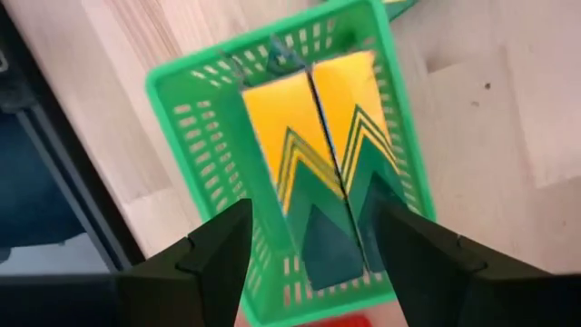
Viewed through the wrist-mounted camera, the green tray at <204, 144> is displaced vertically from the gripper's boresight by 0.9 centimetres up.
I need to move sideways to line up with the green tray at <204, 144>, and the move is 5.6 centimetres left.
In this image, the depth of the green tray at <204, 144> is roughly 15.8 centimetres.
